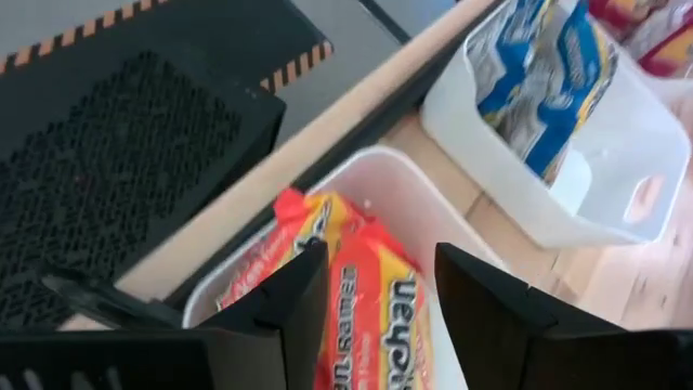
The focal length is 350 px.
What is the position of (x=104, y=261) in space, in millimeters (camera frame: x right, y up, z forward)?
(-317, -81, 449)

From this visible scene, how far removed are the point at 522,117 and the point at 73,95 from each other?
57.9 centimetres

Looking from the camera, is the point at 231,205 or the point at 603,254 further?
the point at 603,254

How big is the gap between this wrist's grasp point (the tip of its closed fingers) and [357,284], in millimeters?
46

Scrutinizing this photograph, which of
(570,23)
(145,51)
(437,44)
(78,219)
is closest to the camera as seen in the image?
(570,23)

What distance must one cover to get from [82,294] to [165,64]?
0.492 metres

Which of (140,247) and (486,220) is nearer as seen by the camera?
(486,220)

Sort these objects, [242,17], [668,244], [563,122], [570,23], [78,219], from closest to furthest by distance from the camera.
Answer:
[563,122]
[570,23]
[668,244]
[78,219]
[242,17]

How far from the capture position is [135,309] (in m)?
0.182

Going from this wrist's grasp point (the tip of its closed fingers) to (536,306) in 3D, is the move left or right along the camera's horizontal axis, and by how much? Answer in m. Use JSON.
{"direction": "right", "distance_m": 0.025}

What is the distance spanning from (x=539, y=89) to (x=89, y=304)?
294 millimetres

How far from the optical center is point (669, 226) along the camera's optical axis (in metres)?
0.384

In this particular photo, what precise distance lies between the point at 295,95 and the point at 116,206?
894 millimetres

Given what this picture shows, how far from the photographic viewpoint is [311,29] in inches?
54.29

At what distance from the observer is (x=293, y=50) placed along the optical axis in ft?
4.319

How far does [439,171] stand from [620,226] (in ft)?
0.497

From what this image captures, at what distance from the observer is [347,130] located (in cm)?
27.7

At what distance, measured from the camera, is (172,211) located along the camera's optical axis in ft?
1.609

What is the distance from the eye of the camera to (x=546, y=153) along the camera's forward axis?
9.71 inches

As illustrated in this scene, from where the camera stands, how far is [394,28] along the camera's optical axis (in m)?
1.536

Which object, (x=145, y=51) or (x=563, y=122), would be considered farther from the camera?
(x=145, y=51)

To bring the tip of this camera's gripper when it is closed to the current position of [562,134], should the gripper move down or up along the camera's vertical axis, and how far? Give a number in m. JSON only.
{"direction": "up", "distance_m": 0.062}

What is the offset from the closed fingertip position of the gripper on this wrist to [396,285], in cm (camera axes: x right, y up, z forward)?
(1.1, -1.9, 4.5)

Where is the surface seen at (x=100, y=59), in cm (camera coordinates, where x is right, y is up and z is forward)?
(-37.6, 21.1, 52.3)

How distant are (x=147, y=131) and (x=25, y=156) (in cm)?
14.8

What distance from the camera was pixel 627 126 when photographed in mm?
315

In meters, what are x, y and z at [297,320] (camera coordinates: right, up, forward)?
(-0.010, -0.023, 0.067)
